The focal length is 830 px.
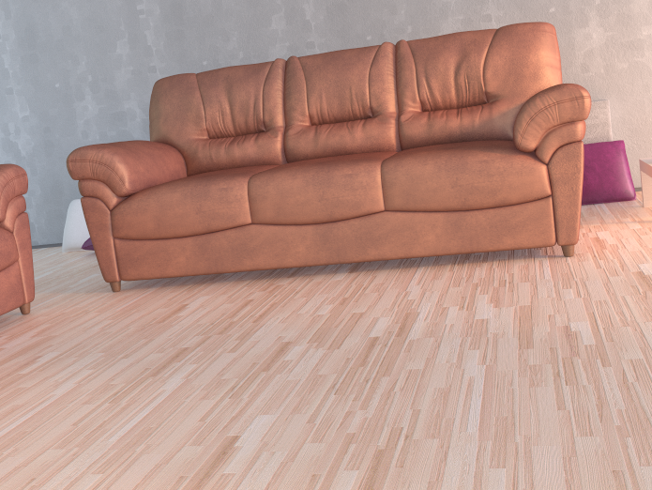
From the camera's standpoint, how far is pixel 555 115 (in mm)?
3093

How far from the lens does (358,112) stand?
13.0 feet

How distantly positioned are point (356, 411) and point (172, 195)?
1.86 meters

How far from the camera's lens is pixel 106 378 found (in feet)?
7.75

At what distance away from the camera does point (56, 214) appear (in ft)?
18.3

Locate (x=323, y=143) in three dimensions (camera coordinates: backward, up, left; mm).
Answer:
(-3901, 480, 14)

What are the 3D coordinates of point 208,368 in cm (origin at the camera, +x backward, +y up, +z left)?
(-234, -34, 33)

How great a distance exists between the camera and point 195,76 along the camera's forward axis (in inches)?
168

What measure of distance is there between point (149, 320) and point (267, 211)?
0.69 metres

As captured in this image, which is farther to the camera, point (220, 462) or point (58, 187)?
point (58, 187)

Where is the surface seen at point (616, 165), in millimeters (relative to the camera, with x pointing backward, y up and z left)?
(-4444, 422, -1543)

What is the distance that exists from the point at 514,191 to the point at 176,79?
1.96m

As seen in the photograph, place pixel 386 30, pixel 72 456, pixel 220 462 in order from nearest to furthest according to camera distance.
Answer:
pixel 220 462 < pixel 72 456 < pixel 386 30

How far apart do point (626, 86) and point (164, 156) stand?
2585mm

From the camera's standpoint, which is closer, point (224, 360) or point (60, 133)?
point (224, 360)

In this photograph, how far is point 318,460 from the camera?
164cm

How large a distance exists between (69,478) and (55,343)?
1.24m

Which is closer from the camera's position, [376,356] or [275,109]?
[376,356]

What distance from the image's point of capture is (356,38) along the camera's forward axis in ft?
16.2

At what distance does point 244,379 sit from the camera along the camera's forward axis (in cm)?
220

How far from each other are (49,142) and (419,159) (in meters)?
3.17

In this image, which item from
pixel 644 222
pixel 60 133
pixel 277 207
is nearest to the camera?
pixel 277 207

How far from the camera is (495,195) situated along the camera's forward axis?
3184 millimetres
